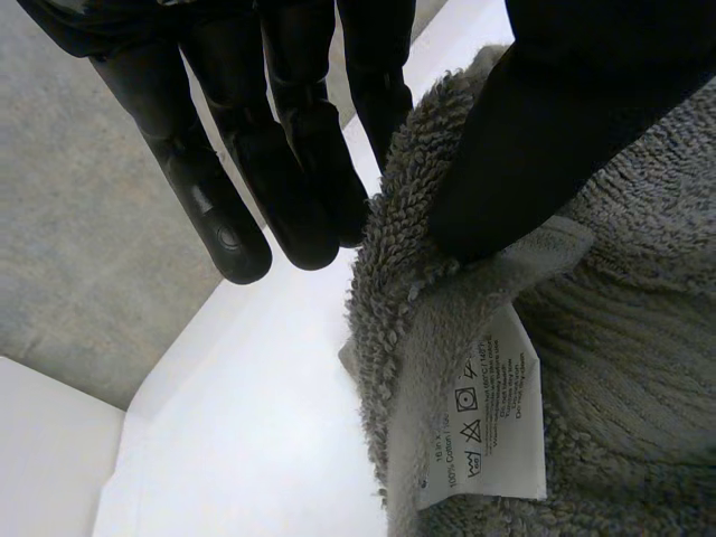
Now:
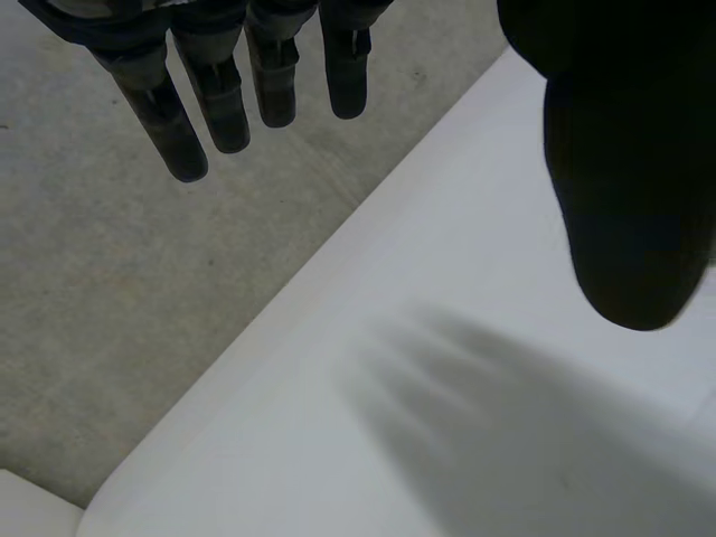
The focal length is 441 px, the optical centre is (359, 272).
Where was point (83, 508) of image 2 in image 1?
[124, 410]
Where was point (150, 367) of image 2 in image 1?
[172, 270]
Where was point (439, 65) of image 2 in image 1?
out of view
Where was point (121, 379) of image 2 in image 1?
[144, 283]
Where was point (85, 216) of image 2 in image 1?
[85, 108]
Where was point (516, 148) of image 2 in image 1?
out of view
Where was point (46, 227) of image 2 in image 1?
[45, 122]
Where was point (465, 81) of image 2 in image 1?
out of view
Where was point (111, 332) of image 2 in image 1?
[128, 235]
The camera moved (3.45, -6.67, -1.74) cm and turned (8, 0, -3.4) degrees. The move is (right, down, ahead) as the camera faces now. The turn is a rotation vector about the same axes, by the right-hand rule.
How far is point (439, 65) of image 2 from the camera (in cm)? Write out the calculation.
Match in image 1: out of view, so can't triangulate
Depth by eye ~ 68.9 cm
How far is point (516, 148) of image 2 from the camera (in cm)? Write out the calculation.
Match in image 1: out of view, so can't triangulate
Depth by eye ~ 40.5 cm
